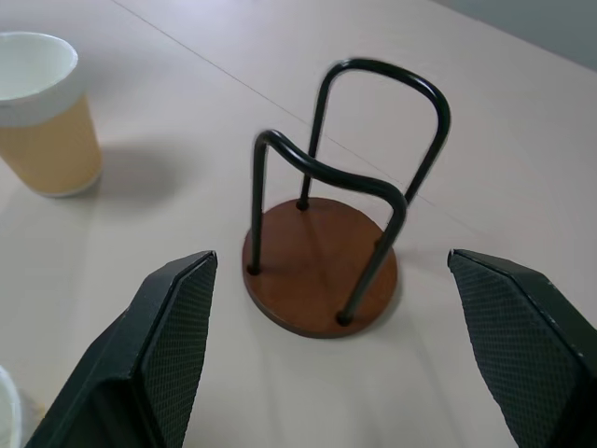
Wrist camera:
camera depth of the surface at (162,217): 26.7 cm
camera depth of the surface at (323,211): 27.6 cm
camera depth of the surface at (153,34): 40.7 cm
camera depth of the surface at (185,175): 29.2 cm
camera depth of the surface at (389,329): 23.2 cm
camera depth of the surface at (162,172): 29.2 cm
